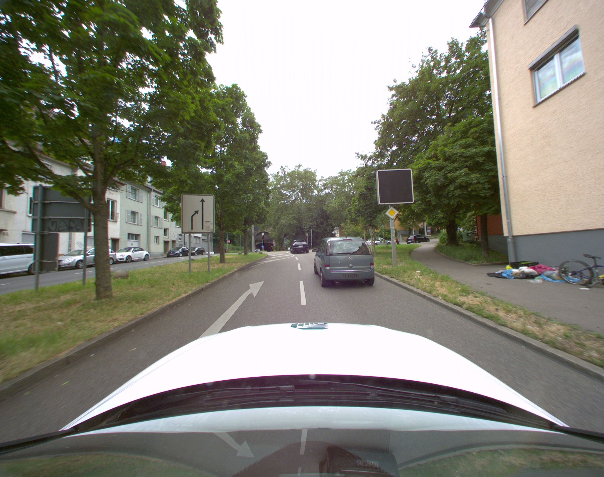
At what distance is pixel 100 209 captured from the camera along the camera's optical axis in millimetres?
5475

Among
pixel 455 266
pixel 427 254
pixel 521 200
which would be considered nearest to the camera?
pixel 521 200

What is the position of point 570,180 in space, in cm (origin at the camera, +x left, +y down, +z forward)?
(-723, -154, 617)

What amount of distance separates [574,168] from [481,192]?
2.92 m

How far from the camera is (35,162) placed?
190 inches

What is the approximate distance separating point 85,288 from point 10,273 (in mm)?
11159

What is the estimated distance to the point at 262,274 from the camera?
394 inches

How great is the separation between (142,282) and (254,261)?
320 inches

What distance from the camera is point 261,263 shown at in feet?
50.3

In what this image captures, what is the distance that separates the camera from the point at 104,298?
5371mm

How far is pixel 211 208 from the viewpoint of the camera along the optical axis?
946cm

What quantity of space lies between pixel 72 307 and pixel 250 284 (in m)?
4.27

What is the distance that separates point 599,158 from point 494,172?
3444 millimetres

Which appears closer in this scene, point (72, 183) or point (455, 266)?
point (72, 183)

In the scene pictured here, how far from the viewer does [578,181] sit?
19.7 feet

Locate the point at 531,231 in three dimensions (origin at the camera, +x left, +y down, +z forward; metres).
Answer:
(-7.28, -0.19, 7.29)

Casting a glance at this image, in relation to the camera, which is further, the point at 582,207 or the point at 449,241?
the point at 449,241

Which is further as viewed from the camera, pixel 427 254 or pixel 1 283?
pixel 427 254

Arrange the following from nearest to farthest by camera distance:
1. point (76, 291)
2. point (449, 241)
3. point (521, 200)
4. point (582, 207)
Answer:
point (582, 207) → point (76, 291) → point (521, 200) → point (449, 241)

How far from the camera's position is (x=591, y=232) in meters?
5.78

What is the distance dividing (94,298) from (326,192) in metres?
51.8

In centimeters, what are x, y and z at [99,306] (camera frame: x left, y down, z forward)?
(448, 147, 489)

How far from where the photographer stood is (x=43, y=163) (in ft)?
16.2
